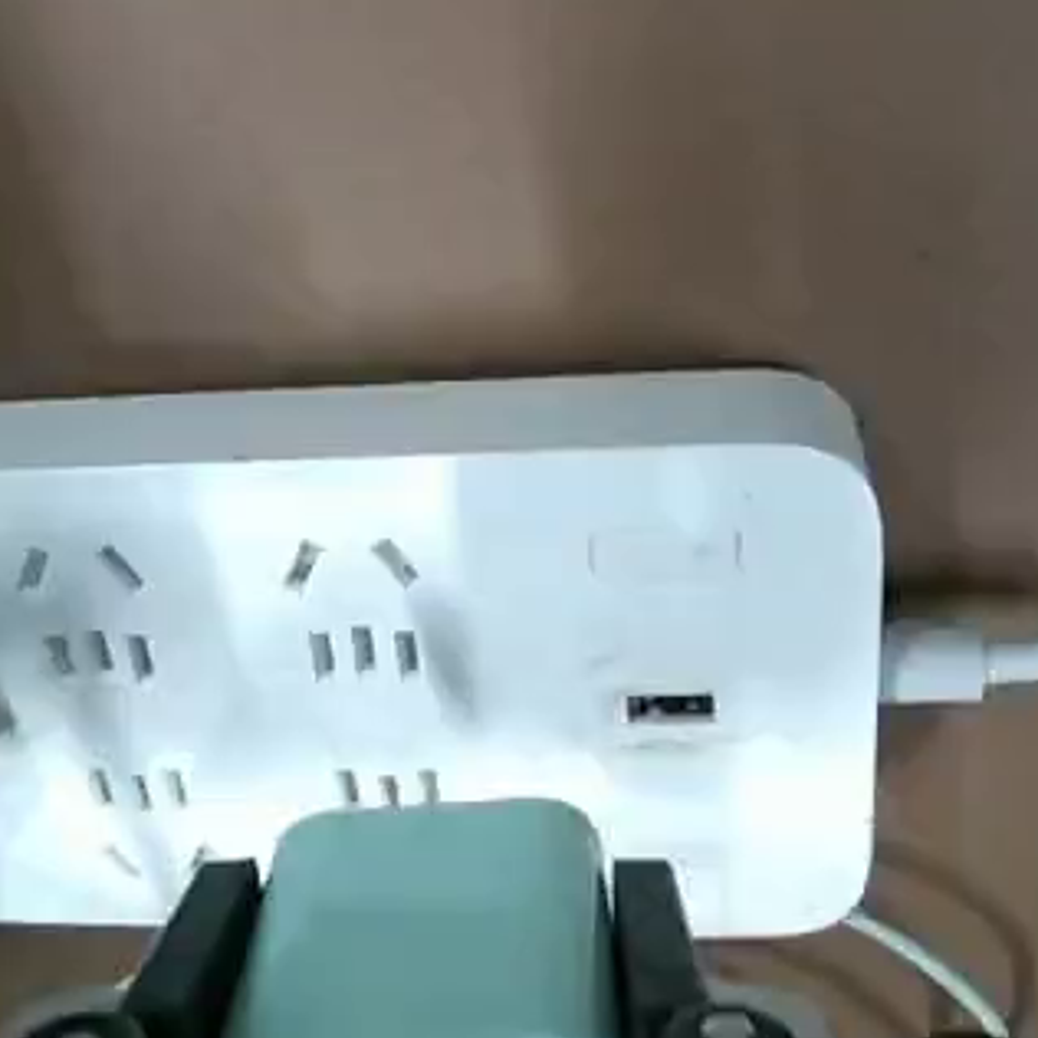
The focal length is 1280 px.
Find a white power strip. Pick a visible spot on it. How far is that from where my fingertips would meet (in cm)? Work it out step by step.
Where the fingertips would meet: at (443, 911), depth ~ 15.6 cm
White power strip: at (198, 622), depth ~ 18.5 cm
Ahead = object depth - fingertip depth = 18.5 - 15.6 = 2.9 cm
Right of the fingertips ~ -3.7 cm
Down from the fingertips ~ -3.2 cm
Straight-line distance = sqrt(ahead**2 + right**2 + down**2) = sqrt(2.9**2 + (-3.7)**2 + (-3.2)**2) = 5.7 cm
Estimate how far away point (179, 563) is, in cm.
18.1
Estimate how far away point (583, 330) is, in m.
0.190
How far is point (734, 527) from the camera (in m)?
0.170
